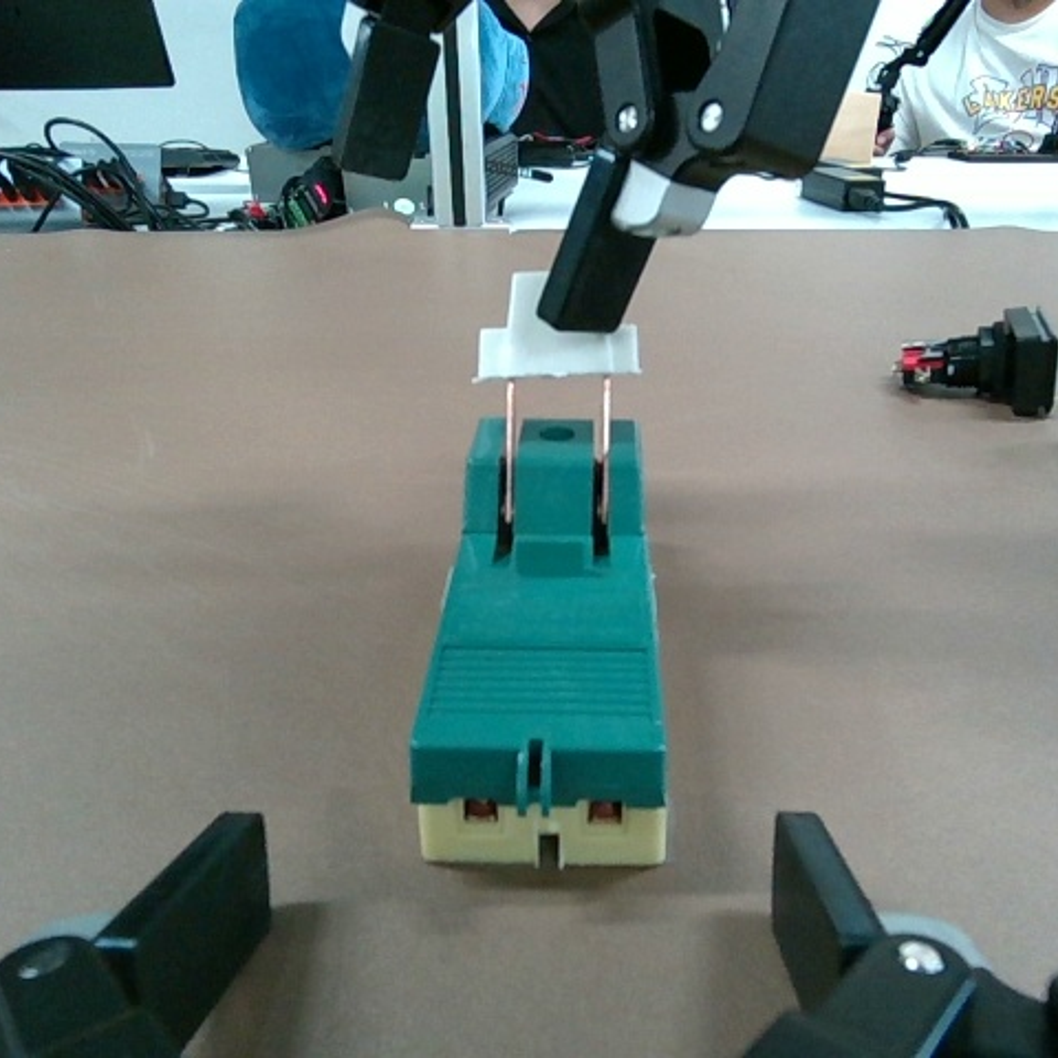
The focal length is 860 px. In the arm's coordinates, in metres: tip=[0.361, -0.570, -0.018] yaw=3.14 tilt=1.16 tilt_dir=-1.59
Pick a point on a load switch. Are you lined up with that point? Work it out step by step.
Load switch: at (536, 662)
Spot straight below the gripper: (521, 861)
Offset right in the picture: about 0.003 m
Offset up in the picture: about 0.012 m
Picture right, in the arm's axes = (cos(yaw), sin(yaw)) = (cos(3.14), sin(3.14)) = (-1.000, 0.002)
Picture up, in the arm's axes = (-sin(yaw), cos(yaw)) = (-0.002, -1.000)
Move = offset right * picture right + offset up * picture up = 0.003 * (-1.000, 0.002) + 0.012 * (-0.002, -1.000) = (-0.003, -0.012) m
Target = tip + move = (0.361, -0.570) + (-0.003, -0.012) = (0.358, -0.582) m
Distance to move = sqrt((-0.003)^2 + (-0.012)^2) = 0.012 m
Lined up (within 0.02 m)? 0.012 < 0.02, so yes
